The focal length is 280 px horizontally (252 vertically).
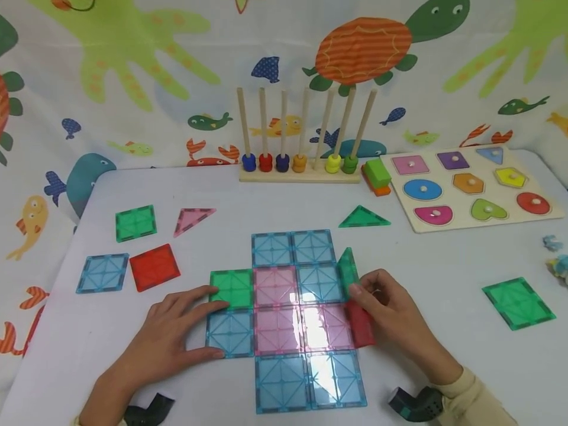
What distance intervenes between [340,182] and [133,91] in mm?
432

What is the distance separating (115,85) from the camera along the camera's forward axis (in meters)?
0.444

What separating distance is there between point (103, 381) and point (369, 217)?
0.501 metres

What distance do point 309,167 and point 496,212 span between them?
0.376 m

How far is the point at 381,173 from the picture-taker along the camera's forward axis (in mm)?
569

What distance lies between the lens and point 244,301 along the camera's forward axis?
18.01 inches

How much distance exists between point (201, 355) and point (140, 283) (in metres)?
0.179

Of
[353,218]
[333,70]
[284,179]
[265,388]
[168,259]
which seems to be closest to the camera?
[265,388]

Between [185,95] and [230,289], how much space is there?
0.379m

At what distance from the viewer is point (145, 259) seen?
501 mm

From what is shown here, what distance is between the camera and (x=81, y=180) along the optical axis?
572 mm

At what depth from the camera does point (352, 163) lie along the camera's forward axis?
0.586 metres

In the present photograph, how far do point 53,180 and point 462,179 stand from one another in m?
0.818

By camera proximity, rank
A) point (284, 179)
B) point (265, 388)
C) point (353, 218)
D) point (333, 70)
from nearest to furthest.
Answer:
point (265, 388) → point (333, 70) → point (353, 218) → point (284, 179)

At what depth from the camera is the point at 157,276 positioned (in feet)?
1.570

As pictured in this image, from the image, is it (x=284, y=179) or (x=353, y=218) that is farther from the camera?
(x=284, y=179)

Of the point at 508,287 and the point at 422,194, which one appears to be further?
the point at 422,194

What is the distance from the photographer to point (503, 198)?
570 millimetres

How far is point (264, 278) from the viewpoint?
18.95 inches

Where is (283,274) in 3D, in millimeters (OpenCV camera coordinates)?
(0, 119, 485)

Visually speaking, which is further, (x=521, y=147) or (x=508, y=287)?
(x=521, y=147)

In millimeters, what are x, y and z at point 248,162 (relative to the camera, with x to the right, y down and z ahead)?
(-75, -121, 593)

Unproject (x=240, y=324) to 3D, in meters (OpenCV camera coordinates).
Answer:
(-0.069, 0.198, 0.439)
